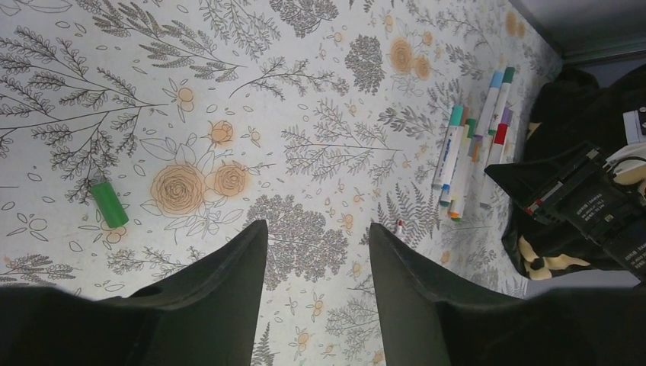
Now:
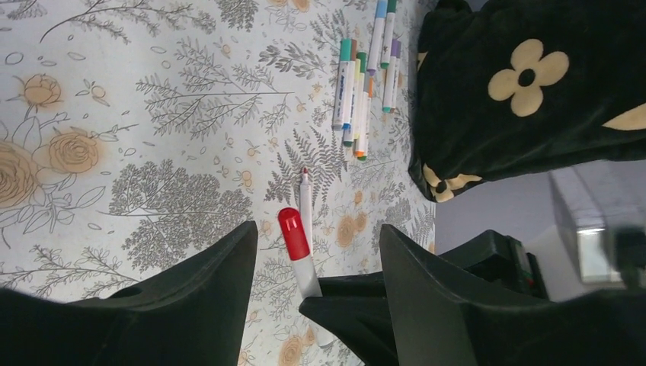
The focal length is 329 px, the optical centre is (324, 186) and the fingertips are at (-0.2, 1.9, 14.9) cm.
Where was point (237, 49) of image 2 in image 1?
[361, 109]
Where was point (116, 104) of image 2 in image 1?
[264, 146]
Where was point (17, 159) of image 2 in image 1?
[195, 180]
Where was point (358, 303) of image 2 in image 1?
out of view
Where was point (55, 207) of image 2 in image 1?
[209, 220]
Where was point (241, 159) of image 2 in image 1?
[347, 204]
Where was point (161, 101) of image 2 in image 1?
[296, 147]
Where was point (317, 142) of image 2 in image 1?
[415, 198]
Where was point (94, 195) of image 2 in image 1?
[234, 215]
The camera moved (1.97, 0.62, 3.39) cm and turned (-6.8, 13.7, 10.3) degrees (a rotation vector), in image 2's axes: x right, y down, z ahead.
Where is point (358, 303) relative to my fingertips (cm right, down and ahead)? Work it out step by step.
Match in image 1: out of view, so can't triangulate
Estimated depth: about 19.2 cm
Right of the camera = (x - centre x) * depth / focal length = (358 - 324) * 19.2 / 329 = 2.0 cm
Down from the camera = (y - centre y) * depth / focal length = (303 - 186) * 19.2 / 329 = 6.8 cm
Offset = (right, down, depth) - fingertips = (2.0, 6.8, 19.2) - (-0.2, 1.9, 14.9) = (2.2, 4.9, 4.3) cm
Between the fingers? no
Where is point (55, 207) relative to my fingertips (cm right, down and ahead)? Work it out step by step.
Match in image 1: (209, 220)
Lens distortion: small
Without the rotation = (209, 220) rotated by (6.8, -13.7, -10.3) degrees = (118, 212)
Disparity in x = 118 - 55 = 63 px
Pixels from centre = 118 - 324 = -206 px
Depth = (focal length * move right - pixels from centre * move ahead) / disparity = (329 * 1.97 - (-206) * 3.39) / 63 = (648.13 - (-698.34)) / 63 = 1346.47 / 63 = 21.4 cm
Right of the camera: about -17.8 cm
Down from the camera: about 1.4 cm
Offset = (right, down, depth) - fingertips = (-17.8, 1.4, 21.4) - (-0.2, 1.9, 14.9) = (-17.6, -0.5, 6.5) cm
Between the fingers? no
